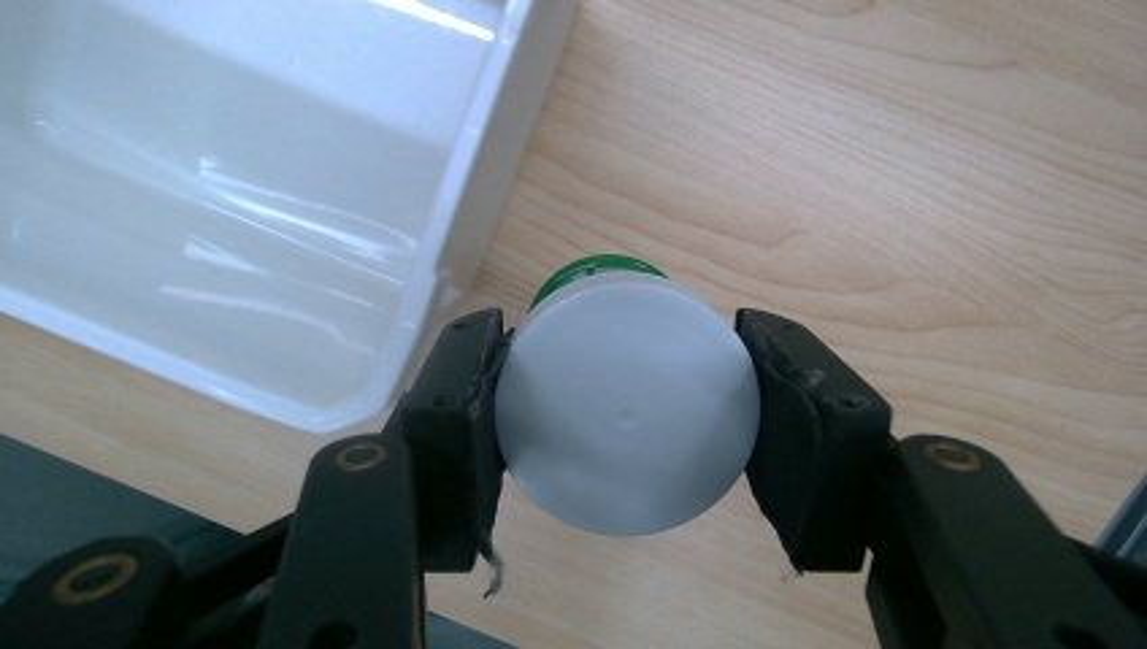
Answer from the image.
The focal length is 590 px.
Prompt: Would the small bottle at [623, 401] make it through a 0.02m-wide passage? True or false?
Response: false

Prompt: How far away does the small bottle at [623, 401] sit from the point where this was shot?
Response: The small bottle at [623, 401] sits 90mm from the camera.

